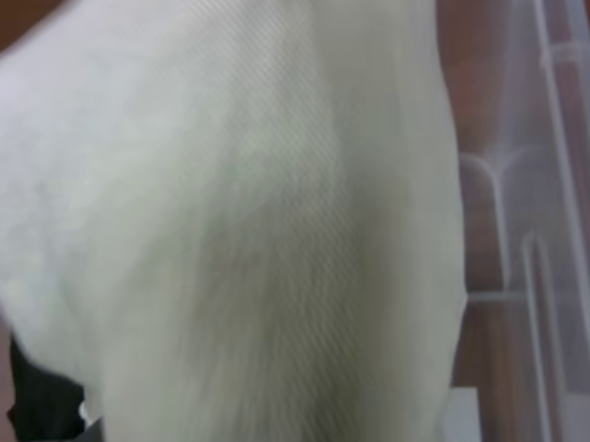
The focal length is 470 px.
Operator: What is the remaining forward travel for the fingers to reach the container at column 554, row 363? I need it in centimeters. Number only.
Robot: 8.5
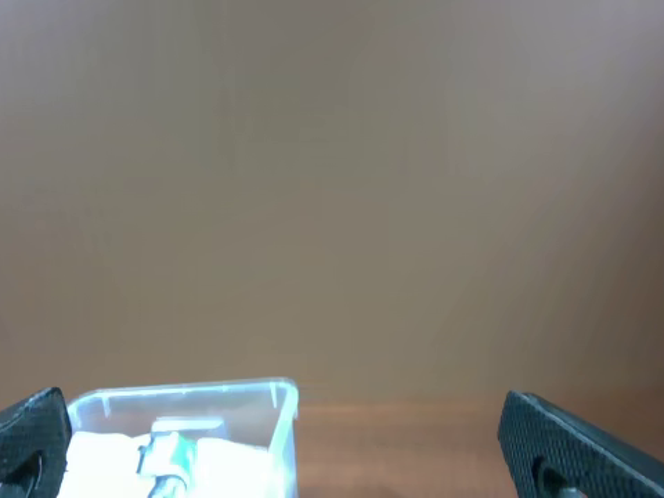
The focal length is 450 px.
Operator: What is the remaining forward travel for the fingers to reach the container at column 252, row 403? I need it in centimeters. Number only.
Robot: 31.4
